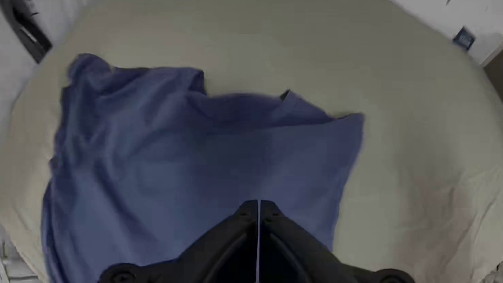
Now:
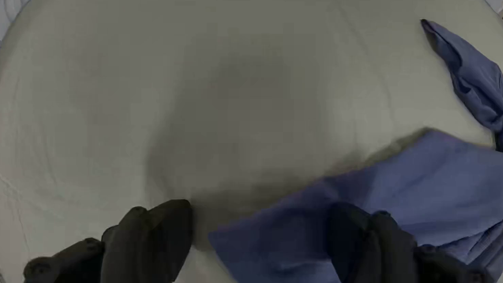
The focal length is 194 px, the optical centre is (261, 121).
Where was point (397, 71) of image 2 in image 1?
[414, 137]
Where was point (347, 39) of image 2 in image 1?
[398, 122]
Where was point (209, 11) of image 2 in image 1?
[348, 101]
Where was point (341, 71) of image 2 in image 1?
[397, 138]
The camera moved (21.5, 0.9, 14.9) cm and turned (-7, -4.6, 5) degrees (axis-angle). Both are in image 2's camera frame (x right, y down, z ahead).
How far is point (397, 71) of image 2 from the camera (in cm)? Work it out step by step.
In image 1: (414, 137)
Lens distortion: too large to triangulate
Depth: about 13.5 cm
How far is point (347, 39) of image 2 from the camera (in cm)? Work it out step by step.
In image 1: (398, 122)
Lens distortion: too large to triangulate
Depth: about 14.2 cm
